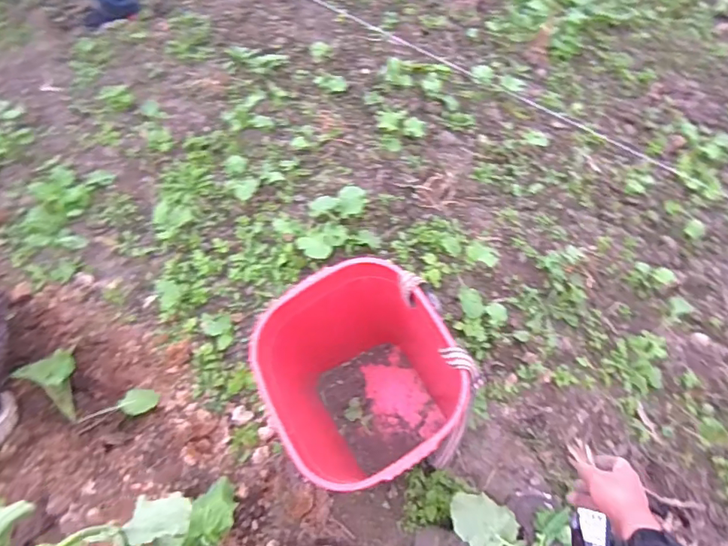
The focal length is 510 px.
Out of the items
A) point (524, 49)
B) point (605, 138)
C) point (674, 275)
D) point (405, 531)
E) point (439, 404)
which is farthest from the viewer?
point (524, 49)

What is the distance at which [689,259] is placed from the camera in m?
1.616

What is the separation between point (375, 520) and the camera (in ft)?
4.078

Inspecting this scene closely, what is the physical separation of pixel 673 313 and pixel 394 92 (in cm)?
124.1

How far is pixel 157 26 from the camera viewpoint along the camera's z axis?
7.045 ft

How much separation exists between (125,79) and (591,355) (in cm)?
193.1

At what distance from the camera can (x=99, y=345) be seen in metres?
1.478

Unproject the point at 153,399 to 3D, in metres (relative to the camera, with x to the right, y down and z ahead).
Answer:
(-0.550, 0.332, 1.367)

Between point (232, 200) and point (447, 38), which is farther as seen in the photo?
point (447, 38)

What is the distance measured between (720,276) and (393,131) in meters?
1.189

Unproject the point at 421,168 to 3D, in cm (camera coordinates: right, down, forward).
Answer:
(20.4, -36.4, 173.7)

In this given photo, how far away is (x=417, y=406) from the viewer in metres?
1.341

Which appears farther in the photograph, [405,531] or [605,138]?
[605,138]

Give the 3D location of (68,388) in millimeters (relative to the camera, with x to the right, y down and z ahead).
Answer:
(-762, 298, 1362)

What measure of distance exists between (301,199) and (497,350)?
80.0 centimetres

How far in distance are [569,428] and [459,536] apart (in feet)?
1.515

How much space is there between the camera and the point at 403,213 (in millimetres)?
1682

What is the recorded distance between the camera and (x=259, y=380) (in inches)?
39.22

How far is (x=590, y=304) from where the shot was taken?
60.33 inches

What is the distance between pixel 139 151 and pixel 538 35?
1.650 meters

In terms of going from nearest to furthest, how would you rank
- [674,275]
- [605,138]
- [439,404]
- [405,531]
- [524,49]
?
1. [405,531]
2. [439,404]
3. [674,275]
4. [605,138]
5. [524,49]

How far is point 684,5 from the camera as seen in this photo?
223.5 cm
